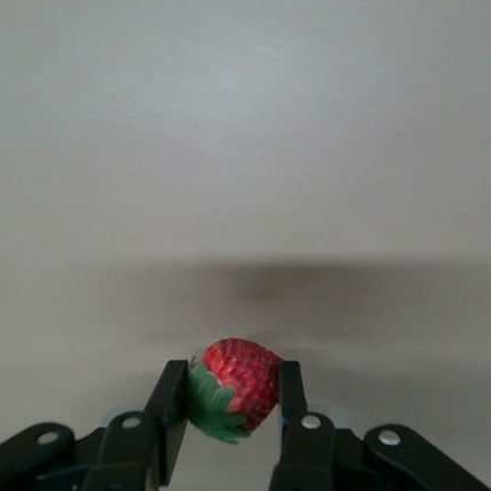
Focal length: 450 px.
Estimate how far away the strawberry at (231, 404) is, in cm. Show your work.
True size ~ 3.1 cm
Endpoints: (228, 441), (237, 338)
Size in the image = sqrt((237 - 228)**2 + (441 - 338)**2) = 103 px
Depth = focal length * true size / size in the image = 450 * 3.1 / 103 = 13.5 cm
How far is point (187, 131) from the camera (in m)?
0.18
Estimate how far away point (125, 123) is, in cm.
18.2
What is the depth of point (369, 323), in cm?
18.4
